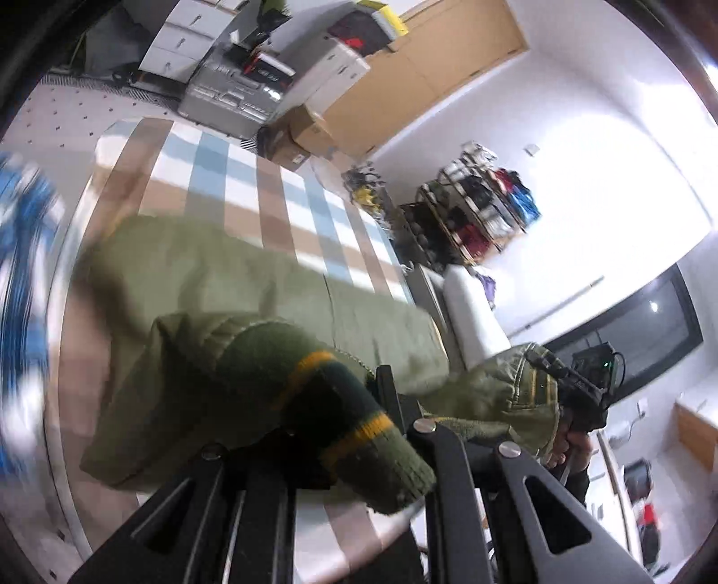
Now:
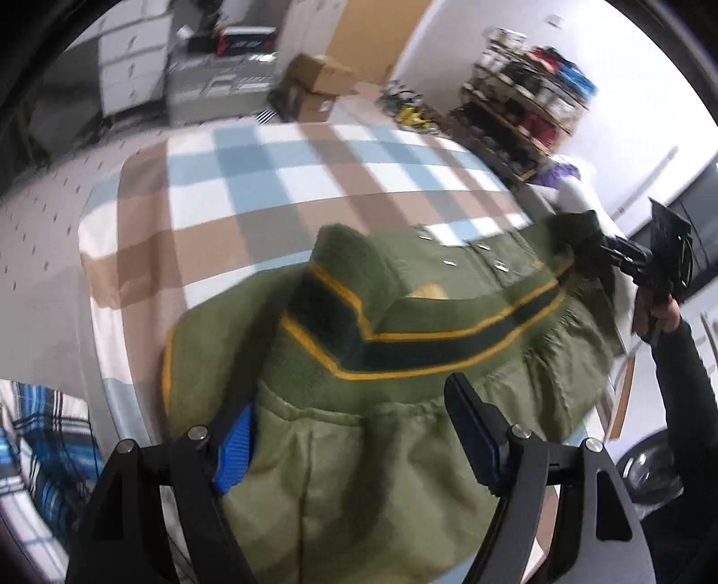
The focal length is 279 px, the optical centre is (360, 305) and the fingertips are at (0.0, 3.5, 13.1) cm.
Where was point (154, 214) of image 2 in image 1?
[144, 161]
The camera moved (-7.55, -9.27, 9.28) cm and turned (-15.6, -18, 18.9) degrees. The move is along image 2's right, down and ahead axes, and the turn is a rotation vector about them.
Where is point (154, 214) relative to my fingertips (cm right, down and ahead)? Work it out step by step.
In image 1: (144, 161)
Lens distortion: large, but it has little effect on this depth
With the camera's turn undone = (144, 161) rotated by (15.6, 18, -18.9) degrees = (198, 157)
Shift in y = 157 − 214 = -57 px
Pixels from centre = 157 − 305 = -148 px
Depth = (focal length × move down − pixels from centre × move ahead) / shift = (279 × (-9.27) − (-148) × 9.28) / (-57) = (-2586.33 − (-1373.44)) / (-57) = -1212.89 / (-57) = 21.3 cm
Right of the camera ≈ -20.8 cm
Down from the camera ≈ -9.2 cm
From the fingertips = (right, down, depth) − fingertips = (-20.8, -9.2, 21.3) − (0.0, 3.5, 13.1) = (-20.8, -12.7, 8.2) cm
If I closed now, would that point be between the fingertips? no
